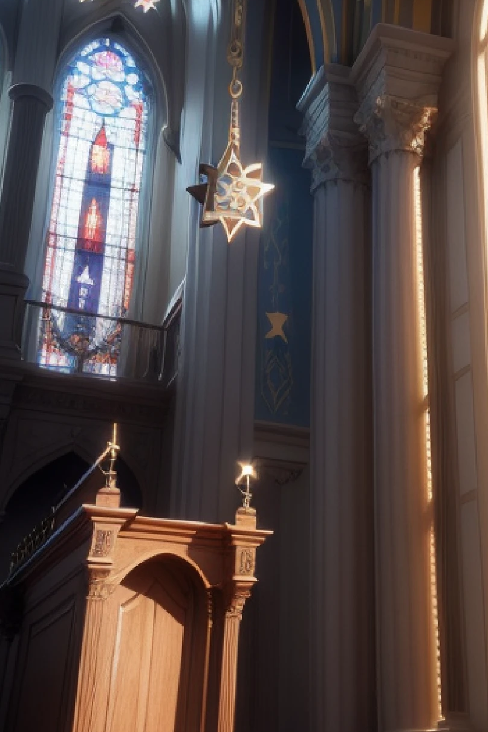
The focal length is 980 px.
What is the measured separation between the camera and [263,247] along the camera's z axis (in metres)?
10.9

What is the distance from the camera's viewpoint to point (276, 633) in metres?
9.56

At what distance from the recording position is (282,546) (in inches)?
390

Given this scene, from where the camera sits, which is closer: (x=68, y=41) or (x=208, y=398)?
(x=208, y=398)

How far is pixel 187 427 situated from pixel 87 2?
722 cm

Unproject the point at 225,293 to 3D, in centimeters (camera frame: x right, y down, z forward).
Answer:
(-20, -78, 1061)

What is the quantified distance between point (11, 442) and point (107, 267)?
310cm

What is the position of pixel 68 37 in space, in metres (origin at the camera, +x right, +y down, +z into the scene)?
(-2.47, -4.62, 14.04)

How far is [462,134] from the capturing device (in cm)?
789

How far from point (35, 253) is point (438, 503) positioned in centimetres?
762

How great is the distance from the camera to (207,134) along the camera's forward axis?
38.4 feet

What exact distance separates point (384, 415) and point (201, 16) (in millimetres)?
7530

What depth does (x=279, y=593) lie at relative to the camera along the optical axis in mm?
9646

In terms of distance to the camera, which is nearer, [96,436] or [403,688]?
[403,688]

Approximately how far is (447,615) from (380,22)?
486cm

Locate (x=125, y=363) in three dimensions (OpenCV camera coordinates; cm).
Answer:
(-151, -3, 1248)

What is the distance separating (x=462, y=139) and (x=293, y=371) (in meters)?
3.50

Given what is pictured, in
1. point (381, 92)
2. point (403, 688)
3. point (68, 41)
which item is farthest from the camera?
point (68, 41)

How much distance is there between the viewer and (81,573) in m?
5.15

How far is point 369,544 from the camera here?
7641mm

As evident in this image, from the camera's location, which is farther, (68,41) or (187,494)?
(68,41)

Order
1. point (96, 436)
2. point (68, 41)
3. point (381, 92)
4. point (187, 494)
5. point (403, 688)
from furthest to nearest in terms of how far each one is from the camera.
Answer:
point (68, 41) > point (96, 436) > point (187, 494) > point (381, 92) > point (403, 688)

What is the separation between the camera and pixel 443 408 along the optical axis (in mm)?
7252
